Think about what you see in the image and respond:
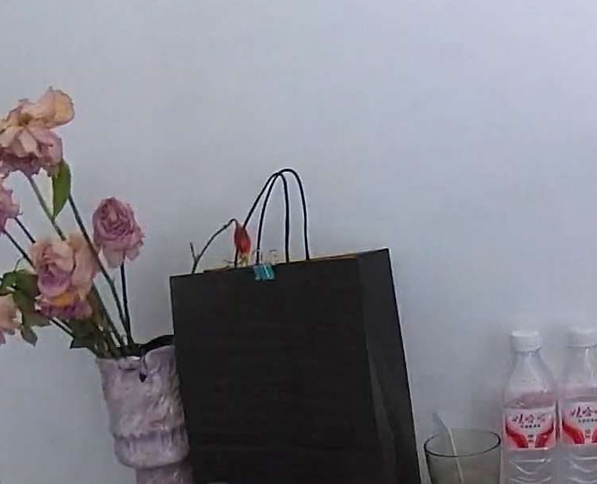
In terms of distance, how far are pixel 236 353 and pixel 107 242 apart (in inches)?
7.61

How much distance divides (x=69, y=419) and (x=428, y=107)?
0.76 metres

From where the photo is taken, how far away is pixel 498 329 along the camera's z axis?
0.63 meters

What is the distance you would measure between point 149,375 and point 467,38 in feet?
1.80

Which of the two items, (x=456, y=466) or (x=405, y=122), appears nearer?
(x=456, y=466)

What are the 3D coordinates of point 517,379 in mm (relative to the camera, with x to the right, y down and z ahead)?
(229, 143, 581)

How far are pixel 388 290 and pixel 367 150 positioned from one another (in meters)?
0.17

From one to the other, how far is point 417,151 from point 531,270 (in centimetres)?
18.6

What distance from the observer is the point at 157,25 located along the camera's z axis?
82.9 cm

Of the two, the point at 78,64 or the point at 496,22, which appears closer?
the point at 496,22

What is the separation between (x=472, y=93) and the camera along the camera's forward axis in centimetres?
63.5

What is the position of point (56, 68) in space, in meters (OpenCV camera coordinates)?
(-0.422, -0.305, 0.928)

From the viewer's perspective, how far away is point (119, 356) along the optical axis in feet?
2.39

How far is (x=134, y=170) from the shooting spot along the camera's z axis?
84.9cm

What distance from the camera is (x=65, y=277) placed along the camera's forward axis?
0.64 m

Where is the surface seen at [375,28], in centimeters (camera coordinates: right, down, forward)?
(8.1, -26.0, 68.3)

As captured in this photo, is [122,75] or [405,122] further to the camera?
[122,75]

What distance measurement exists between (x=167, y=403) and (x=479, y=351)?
1.283ft

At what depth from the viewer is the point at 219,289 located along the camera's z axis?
0.67 m

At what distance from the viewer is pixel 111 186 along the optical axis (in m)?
0.87

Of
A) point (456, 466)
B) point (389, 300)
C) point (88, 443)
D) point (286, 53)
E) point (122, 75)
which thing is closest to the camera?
point (456, 466)

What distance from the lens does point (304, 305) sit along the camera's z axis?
0.61 meters

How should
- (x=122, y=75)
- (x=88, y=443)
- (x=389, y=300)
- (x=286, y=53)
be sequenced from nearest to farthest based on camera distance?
(x=389, y=300)
(x=286, y=53)
(x=122, y=75)
(x=88, y=443)
